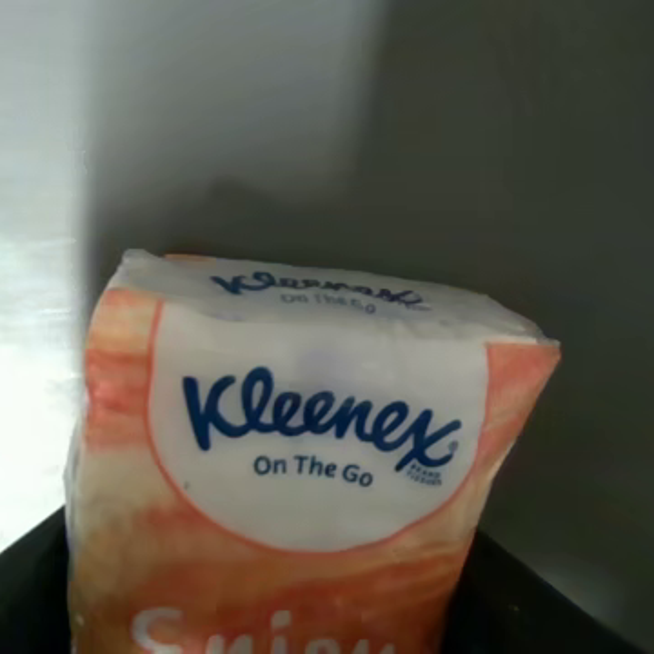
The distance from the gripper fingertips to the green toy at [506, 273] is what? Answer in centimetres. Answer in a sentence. I can't spot any green toy.
Check whether the camera can see a Kleenex pack. Reply YES or NO. YES.
